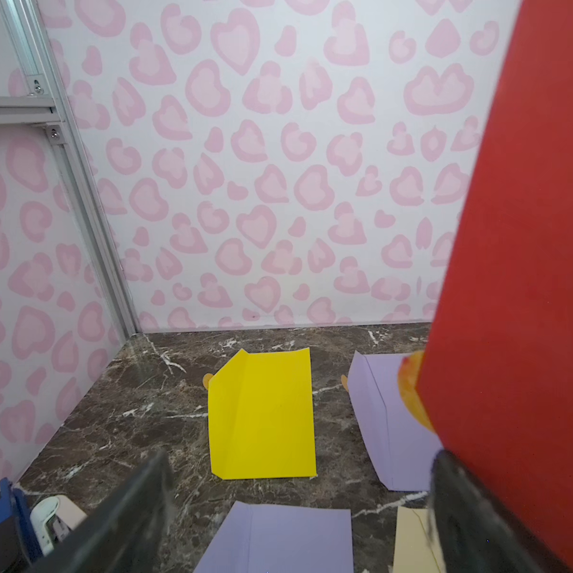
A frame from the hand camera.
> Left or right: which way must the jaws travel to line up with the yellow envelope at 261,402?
Left
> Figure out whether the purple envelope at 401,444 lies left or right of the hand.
Right
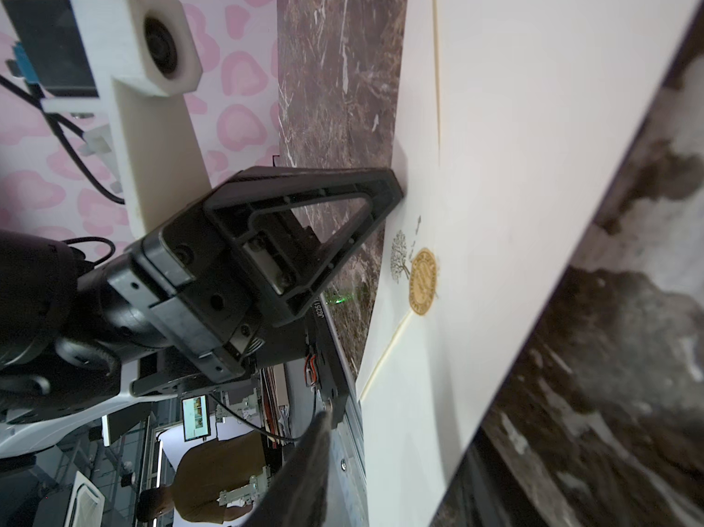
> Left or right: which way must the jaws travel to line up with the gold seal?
Right
